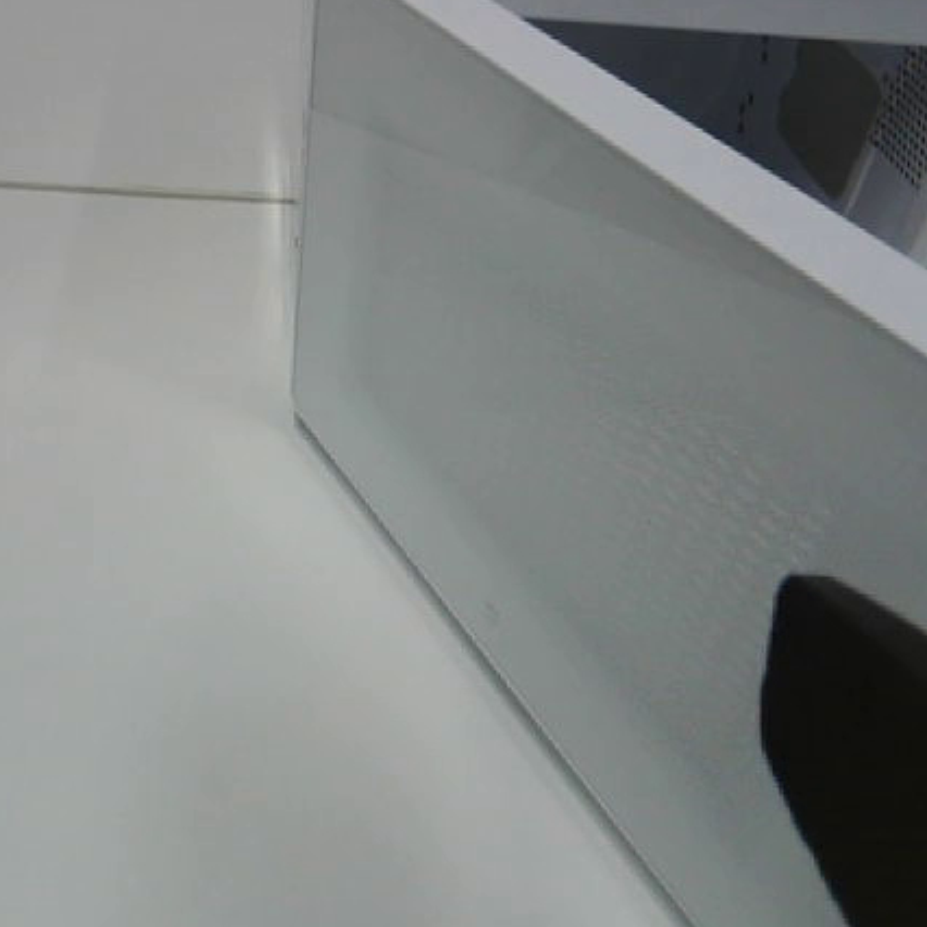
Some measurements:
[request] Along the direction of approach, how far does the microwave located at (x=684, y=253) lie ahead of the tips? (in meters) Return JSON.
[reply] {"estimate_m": 0.189}
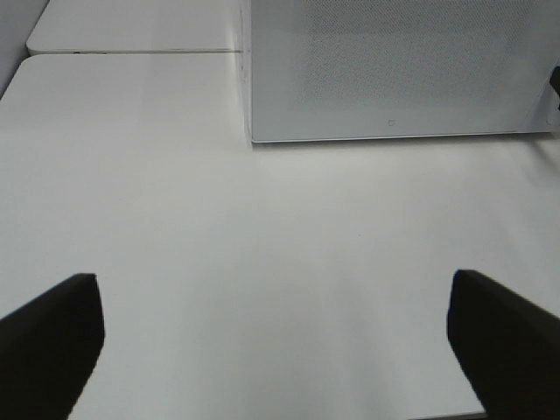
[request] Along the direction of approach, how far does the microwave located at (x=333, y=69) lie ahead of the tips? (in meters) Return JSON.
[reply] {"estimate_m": 0.370}
